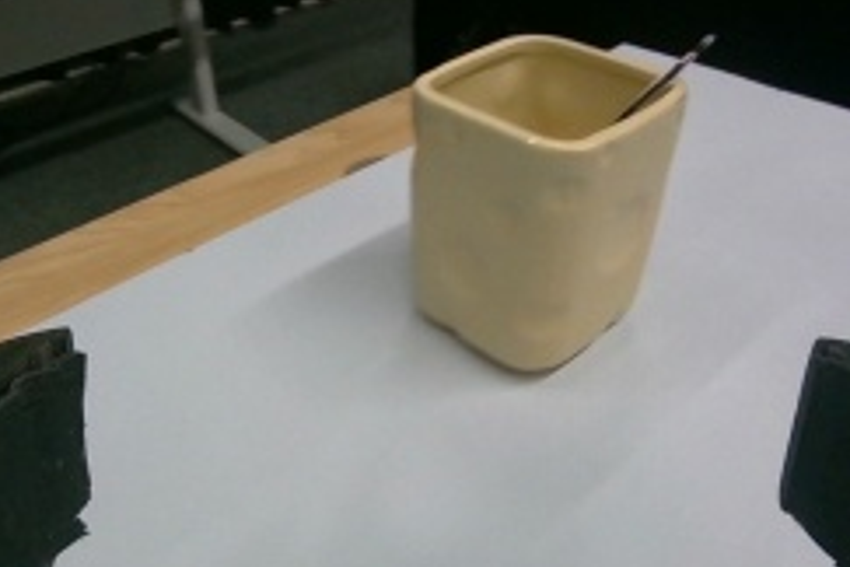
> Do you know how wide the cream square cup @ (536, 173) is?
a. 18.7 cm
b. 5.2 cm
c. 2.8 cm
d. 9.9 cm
d
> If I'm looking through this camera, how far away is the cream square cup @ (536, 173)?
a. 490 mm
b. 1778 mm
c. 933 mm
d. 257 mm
d
